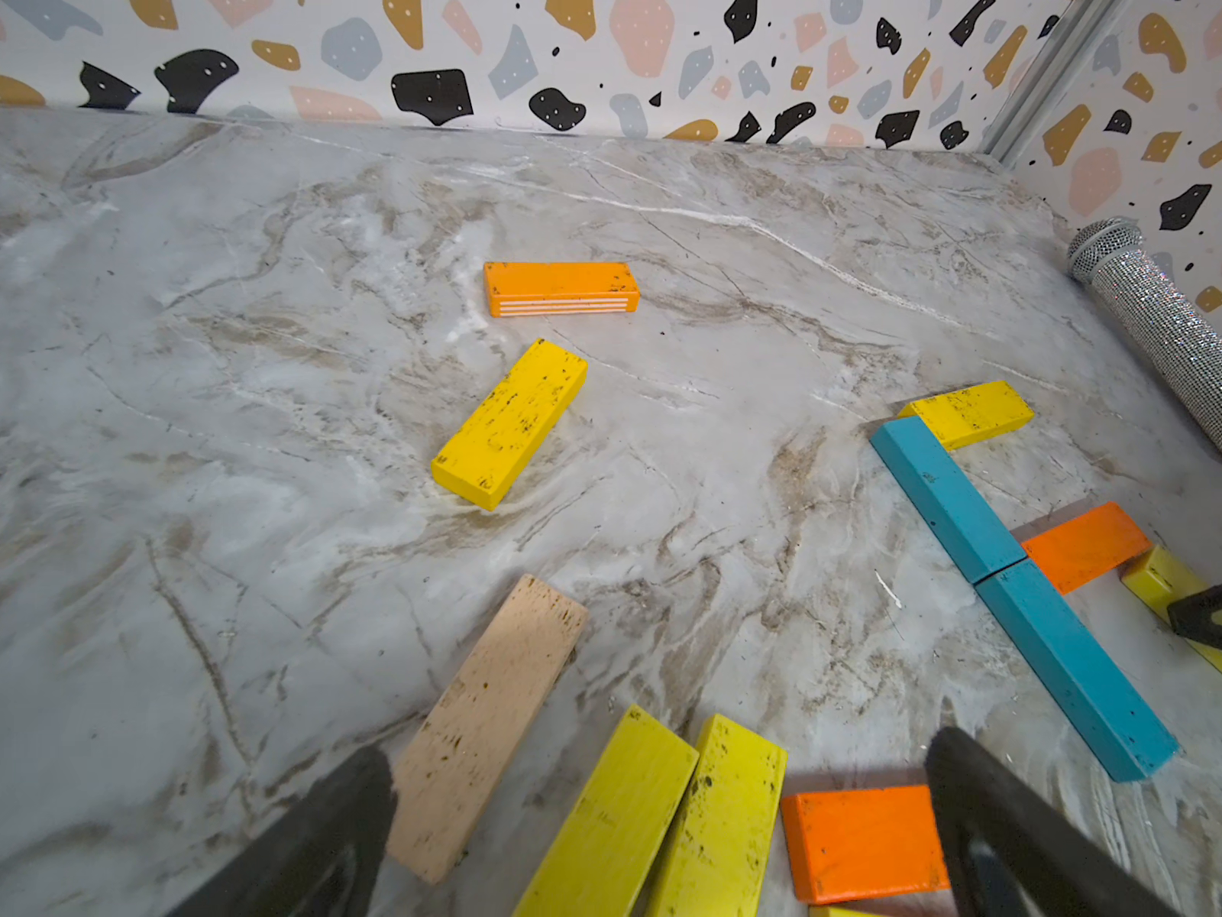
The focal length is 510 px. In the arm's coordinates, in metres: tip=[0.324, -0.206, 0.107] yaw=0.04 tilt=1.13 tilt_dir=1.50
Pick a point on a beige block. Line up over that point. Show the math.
Beige block: at (486, 716)
Spot straight below the gripper: (582, 819)
Error right in the picture ≈ -0.034 m
Error up in the picture ≈ 0.026 m
Picture right, in the arm's axes = (cos(yaw), sin(yaw)) = (cos(0.04), sin(0.04)) = (0.999, 0.040)
Picture up, in the arm's axes = (-sin(yaw), cos(yaw)) = (-0.040, 0.999)
Move = error right · picture right + error up · picture up = -0.034 · (0.999, 0.040) + 0.026 · (-0.040, 0.999) = (-0.035, 0.025) m
Goal = tip + move = (0.324, -0.206) + (-0.035, 0.025) = (0.289, -0.181) m
Length of the move = √((-0.035)² + 0.025²) = 0.043 m
Already lined up (within 0.02 m)? 0.043 ≥ 0.02, so no
